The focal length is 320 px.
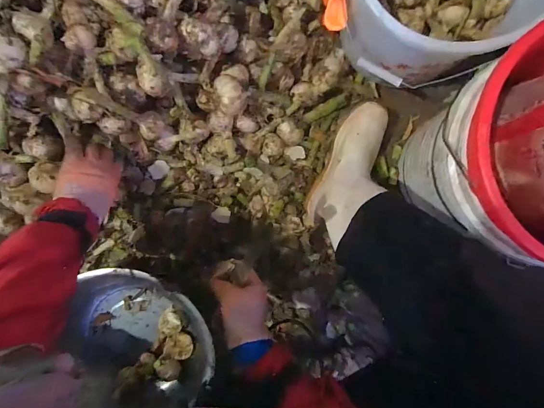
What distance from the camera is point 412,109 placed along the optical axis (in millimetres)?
629

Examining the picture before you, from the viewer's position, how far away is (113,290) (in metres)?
0.617

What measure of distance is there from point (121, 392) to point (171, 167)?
1.445 feet

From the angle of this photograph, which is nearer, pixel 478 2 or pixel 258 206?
pixel 478 2

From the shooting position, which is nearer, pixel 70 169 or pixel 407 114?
pixel 70 169

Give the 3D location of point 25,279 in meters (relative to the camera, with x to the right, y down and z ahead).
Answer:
(-0.244, 0.075, 0.306)

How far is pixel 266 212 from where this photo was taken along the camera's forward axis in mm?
638

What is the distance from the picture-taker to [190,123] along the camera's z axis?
56.0 cm

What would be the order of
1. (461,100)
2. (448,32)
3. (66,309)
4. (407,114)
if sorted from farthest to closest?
(407,114), (448,32), (461,100), (66,309)

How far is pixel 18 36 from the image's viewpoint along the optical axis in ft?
1.379

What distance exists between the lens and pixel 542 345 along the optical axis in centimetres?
64.2

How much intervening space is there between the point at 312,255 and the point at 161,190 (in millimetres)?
313

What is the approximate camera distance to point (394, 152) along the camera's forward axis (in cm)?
63.2

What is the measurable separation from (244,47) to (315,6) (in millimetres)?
131

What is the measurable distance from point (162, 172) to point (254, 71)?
0.242 metres

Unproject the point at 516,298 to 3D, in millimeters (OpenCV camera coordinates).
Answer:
(502, 195, 693)

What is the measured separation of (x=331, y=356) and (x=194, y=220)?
0.383 metres

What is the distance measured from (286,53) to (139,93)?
0.874 feet

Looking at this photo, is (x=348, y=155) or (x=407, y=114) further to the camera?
(x=407, y=114)

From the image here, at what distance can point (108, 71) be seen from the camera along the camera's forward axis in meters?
0.471

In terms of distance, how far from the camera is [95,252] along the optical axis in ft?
2.031

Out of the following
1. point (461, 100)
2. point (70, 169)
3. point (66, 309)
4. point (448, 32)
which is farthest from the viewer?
point (448, 32)

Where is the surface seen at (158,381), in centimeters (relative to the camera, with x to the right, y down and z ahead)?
(-22.4, 34.9, 61.6)
